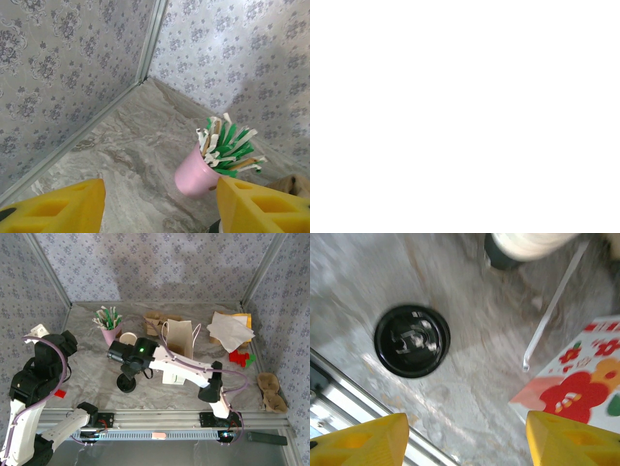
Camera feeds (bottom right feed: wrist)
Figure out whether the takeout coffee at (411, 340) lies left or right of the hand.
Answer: left
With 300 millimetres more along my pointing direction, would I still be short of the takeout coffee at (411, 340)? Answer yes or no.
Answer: no
